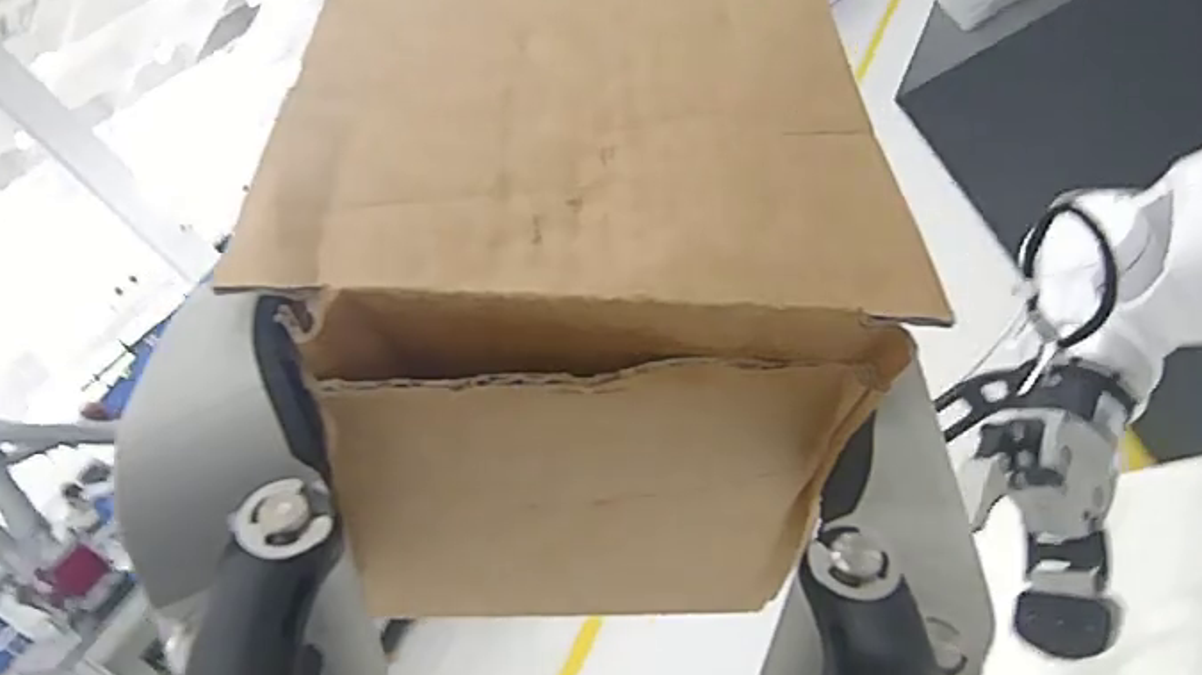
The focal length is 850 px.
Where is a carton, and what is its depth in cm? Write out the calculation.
Location: (565, 253)
Endpoints: (214, 279), (949, 307)
Size in the image = √((949 − 214)² + (307 − 279)²) = 736 px
True size ≈ 8.3 cm
Depth = focal length × true size / size in the image = 850 × 8.3 / 736 = 9.6 cm
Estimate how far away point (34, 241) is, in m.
7.144
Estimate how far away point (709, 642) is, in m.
2.045
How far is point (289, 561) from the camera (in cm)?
8.2
